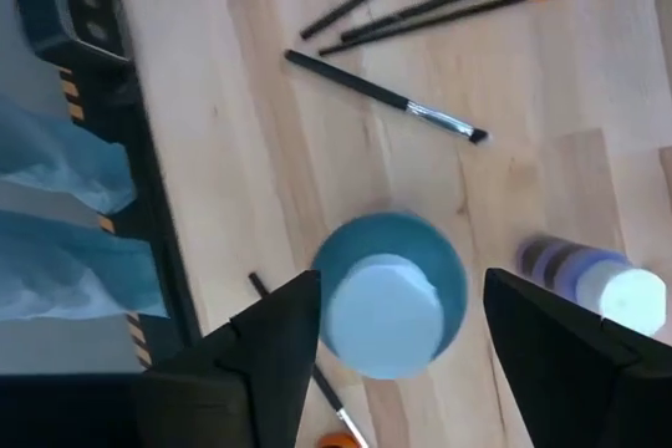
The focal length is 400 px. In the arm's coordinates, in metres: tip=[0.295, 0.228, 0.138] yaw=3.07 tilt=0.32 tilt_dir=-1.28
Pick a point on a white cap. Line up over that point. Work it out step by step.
White cap: at (620, 291)
Going straight down, the gripper lands at: (412, 288)
Gap right in the image ≈ 0.078 m
Gap up in the image ≈ -0.010 m
Image right, in the arm's axes = (cos(yaw), sin(yaw)) = (cos(3.07), sin(3.07)) = (-0.997, 0.072)
Image up, in the arm's axes = (-sin(yaw), cos(yaw)) = (-0.072, -0.997)
Move = gap right × image right + gap up × image up = 0.078 × (-0.997, 0.072) + (-0.010) × (-0.072, -0.997) = (-0.077, 0.016) m
Goal = tip + move = (0.295, 0.228) + (-0.077, 0.016) = (0.218, 0.244) m
Distance to move = √((-0.077)² + 0.016²) = 0.079 m
Already lined up (within 0.02 m)? 0.079 ≥ 0.02, so no
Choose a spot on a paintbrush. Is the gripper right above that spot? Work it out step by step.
Paintbrush: at (316, 66)
Going straight down, the gripper lands at: (412, 288)
Gap right in the image ≈ -0.063 m
Gap up in the image ≈ 0.104 m
Image right, in the arm's axes = (cos(yaw), sin(yaw)) = (cos(3.07), sin(3.07)) = (-0.997, 0.072)
Image up, in the arm's axes = (-sin(yaw), cos(yaw)) = (-0.072, -0.997)
Move = gap right × image right + gap up × image up = -0.063 × (-0.997, 0.072) + 0.104 × (-0.072, -0.997) = (0.055, -0.108) m
Goal = tip + move = (0.295, 0.228) + (0.055, -0.108) = (0.350, 0.120) m
Distance to move = √(0.055² + (-0.108)²) = 0.121 m
Lined up (within 0.02 m)? 0.121 ≥ 0.02, so no
